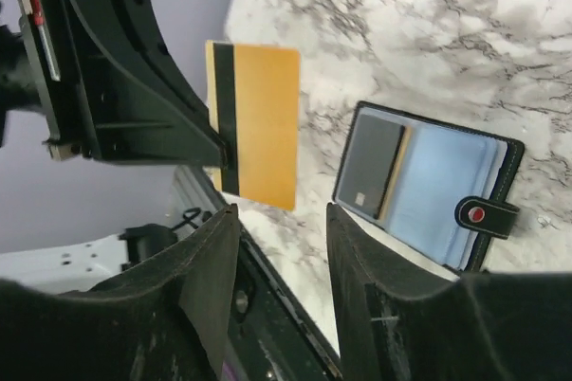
Prompt: Fingertips: closer than 9 centimeters to the card holder located at (431, 180)?
Response: nope

